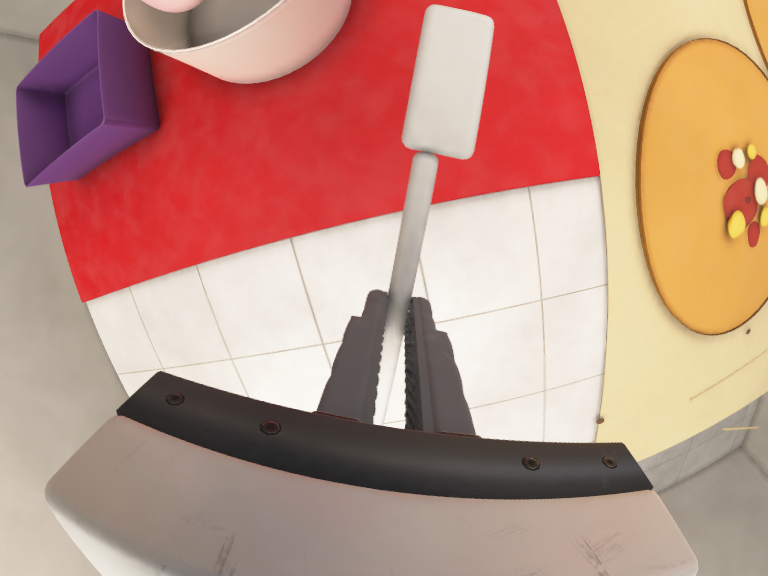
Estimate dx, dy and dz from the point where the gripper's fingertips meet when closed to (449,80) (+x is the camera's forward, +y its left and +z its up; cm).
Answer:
(-4.8, -2.7, 12.4)

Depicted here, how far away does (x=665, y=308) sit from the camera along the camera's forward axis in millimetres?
447

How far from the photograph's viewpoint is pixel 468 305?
1.534 feet

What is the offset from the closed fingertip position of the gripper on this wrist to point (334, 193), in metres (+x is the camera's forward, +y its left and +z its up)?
(0.213, 0.069, 0.132)

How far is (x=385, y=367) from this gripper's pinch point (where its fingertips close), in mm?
36

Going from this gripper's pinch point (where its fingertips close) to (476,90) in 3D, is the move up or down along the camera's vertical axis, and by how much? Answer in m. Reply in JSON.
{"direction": "up", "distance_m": 0.119}

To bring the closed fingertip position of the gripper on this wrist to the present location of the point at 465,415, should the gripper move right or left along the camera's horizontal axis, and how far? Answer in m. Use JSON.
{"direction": "right", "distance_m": 0.018}

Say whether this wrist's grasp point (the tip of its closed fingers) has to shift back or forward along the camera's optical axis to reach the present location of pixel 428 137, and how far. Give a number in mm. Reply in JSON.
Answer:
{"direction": "back", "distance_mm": 38}

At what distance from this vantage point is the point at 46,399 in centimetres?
95.3

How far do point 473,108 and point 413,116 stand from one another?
0.032 metres

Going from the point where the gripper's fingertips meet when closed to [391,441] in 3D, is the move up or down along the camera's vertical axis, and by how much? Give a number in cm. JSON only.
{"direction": "down", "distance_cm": 1.9}

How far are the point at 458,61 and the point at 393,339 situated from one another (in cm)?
16.3

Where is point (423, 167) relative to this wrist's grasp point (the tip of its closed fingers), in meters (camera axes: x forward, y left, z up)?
(-0.031, -0.013, 0.078)

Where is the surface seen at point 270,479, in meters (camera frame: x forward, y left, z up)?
(0.054, 0.020, -0.034)

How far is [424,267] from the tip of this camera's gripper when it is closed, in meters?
0.254

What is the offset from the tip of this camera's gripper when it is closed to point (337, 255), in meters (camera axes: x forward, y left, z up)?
(0.247, 0.068, 0.057)

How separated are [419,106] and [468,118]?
2.7 centimetres

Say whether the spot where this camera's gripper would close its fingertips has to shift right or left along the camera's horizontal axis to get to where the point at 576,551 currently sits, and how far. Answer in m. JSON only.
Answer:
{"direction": "right", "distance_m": 0.027}

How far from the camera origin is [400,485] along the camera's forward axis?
5.9cm

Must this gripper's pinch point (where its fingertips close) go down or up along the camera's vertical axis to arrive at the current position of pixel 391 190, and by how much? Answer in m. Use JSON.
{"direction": "up", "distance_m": 0.134}
